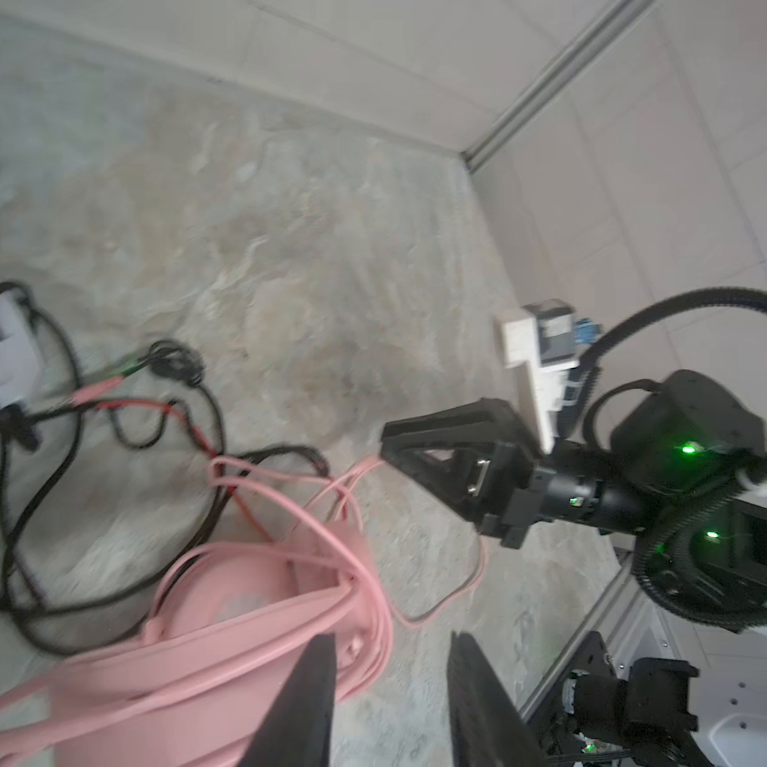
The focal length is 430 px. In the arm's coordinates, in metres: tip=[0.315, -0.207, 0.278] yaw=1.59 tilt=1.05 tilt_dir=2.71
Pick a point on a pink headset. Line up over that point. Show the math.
Pink headset: at (197, 671)
Going straight down, the gripper lands at: (199, 640)
Offset right in the image ≈ 0.000 m
Offset up in the image ≈ -0.011 m
Image right, in the arm's axes = (cos(yaw), sin(yaw)) = (cos(1.59), sin(1.59)) = (-0.019, 1.000)
Image up, in the arm's axes = (-sin(yaw), cos(yaw)) = (-1.000, -0.019)
Move = offset right × image right + offset up × image up = 0.000 × (-0.019, 1.000) + (-0.011) × (-1.000, -0.019) = (0.011, 0.000) m
New position = tip + move = (0.315, -0.207) + (0.011, 0.000) = (0.326, -0.207) m
Length of the move = √(0.011² + 0.000²) = 0.011 m
Lined up before the move (within 0.02 m)? 0.011 < 0.02, so yes
